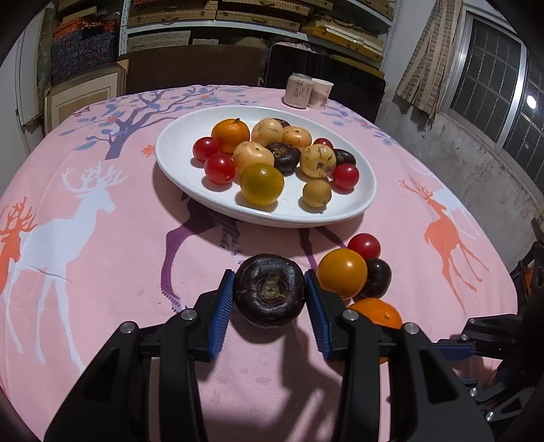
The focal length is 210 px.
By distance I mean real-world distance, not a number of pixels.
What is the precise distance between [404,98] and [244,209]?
1699 millimetres

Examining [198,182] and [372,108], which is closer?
[198,182]

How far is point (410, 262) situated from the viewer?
0.185 metres

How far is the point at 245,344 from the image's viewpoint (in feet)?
0.369

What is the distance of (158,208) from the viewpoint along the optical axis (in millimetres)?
170

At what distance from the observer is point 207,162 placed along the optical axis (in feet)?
0.584

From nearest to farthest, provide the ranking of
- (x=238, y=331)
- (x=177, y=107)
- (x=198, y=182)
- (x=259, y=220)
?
(x=238, y=331)
(x=259, y=220)
(x=198, y=182)
(x=177, y=107)

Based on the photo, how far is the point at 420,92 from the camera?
951 millimetres

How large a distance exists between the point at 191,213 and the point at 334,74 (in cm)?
147.9

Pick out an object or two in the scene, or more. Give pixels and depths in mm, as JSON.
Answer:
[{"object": "dark wrinkled fruit", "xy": [269, 295], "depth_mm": 106}, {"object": "white plate", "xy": [177, 143], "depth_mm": 213}]

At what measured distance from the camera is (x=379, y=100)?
135.4 cm

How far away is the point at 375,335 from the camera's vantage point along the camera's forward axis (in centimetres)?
6.2

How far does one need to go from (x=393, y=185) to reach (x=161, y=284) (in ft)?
1.103

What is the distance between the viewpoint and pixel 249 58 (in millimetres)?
990

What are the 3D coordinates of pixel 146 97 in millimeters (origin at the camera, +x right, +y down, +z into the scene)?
(-313, -325, 394)

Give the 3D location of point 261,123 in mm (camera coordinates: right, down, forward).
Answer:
(-10, -123, 236)

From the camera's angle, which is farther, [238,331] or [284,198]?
[284,198]

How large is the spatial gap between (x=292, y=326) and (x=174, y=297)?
8.0 cm
